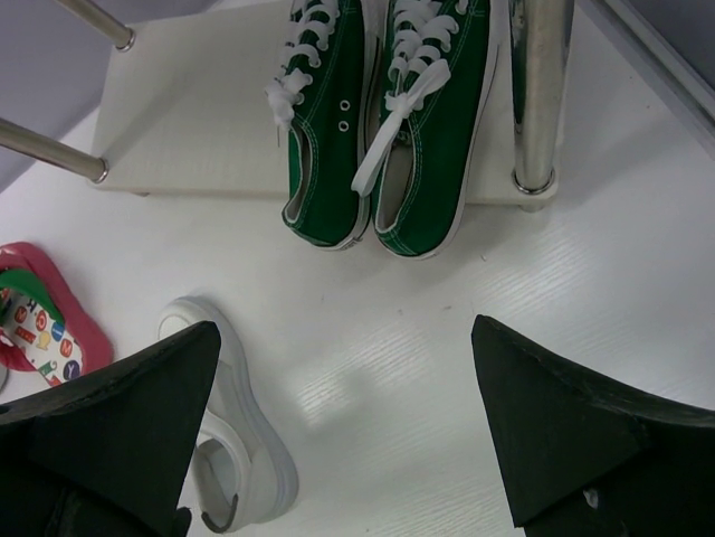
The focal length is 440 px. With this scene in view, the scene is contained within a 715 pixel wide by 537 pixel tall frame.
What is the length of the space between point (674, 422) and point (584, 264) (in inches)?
13.82

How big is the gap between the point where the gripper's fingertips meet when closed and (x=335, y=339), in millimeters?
298

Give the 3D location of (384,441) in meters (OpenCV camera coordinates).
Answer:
(0.024, 0.158, 0.412)

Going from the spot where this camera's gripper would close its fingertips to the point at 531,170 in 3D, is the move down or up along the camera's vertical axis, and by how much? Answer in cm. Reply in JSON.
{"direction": "up", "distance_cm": 8.8}

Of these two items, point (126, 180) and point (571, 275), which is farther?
point (126, 180)

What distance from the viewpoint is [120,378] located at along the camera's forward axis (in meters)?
0.092

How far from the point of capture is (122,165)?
19.12 inches

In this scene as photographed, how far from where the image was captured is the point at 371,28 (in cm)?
36.0

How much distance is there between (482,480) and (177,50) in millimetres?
533

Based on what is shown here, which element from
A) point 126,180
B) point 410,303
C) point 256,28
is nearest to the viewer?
point 410,303

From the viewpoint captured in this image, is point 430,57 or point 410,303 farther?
point 410,303

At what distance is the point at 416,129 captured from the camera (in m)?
0.310

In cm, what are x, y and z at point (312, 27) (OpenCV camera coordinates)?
(-3.6, -18.5, 33.3)

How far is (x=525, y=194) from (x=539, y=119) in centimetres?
11.8

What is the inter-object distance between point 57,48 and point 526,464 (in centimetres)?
65.1

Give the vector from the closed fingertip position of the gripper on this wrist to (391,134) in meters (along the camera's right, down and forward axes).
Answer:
(0.027, -0.111, 0.147)

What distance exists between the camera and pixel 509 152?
0.348 meters

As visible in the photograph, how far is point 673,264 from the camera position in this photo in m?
0.354

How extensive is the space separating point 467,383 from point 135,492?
0.338 meters

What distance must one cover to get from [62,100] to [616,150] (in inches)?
25.83

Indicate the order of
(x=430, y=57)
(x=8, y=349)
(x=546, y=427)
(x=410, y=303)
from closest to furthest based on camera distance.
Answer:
(x=546, y=427), (x=430, y=57), (x=410, y=303), (x=8, y=349)

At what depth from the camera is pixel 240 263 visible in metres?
0.493

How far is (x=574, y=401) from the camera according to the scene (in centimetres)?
7.8

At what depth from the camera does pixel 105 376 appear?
94 mm

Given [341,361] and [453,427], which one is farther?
[341,361]

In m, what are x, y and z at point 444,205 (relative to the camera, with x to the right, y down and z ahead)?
(0.062, -0.048, 0.322)

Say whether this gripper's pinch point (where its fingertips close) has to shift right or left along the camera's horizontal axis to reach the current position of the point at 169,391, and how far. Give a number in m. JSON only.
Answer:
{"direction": "left", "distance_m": 0.043}
